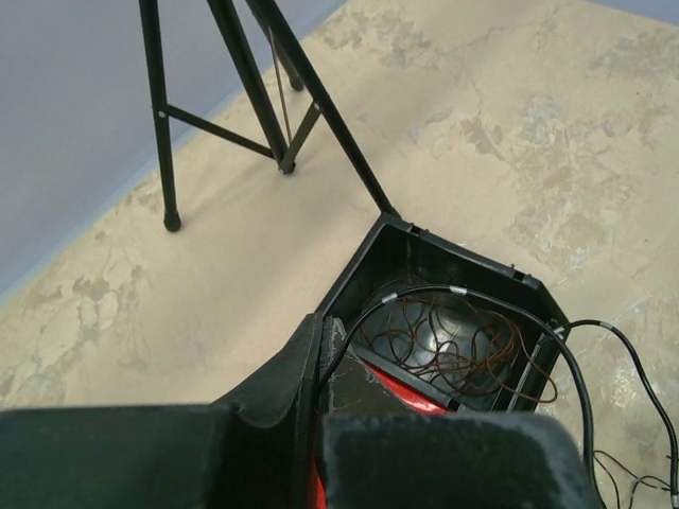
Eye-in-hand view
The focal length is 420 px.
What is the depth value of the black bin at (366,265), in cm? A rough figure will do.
Roughly 36 centimeters
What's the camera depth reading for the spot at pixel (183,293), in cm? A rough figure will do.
Roughly 44 centimeters
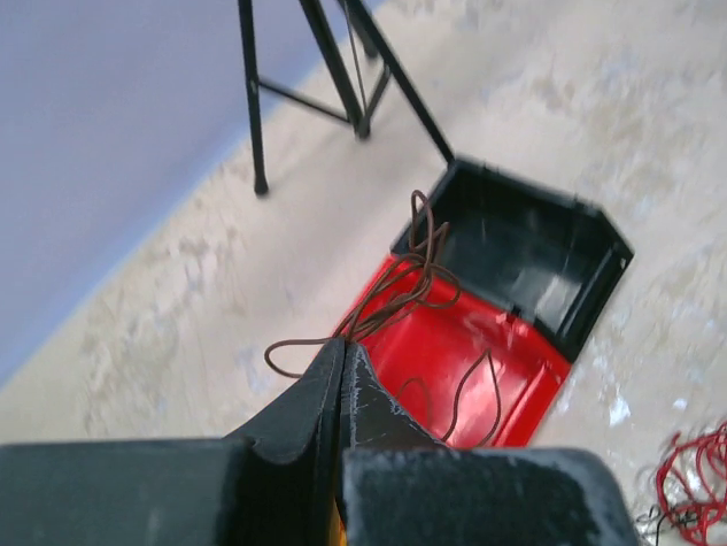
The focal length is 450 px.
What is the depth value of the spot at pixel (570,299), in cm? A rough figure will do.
Roughly 42 centimeters
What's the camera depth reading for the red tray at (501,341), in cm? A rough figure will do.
Roughly 39 centimeters
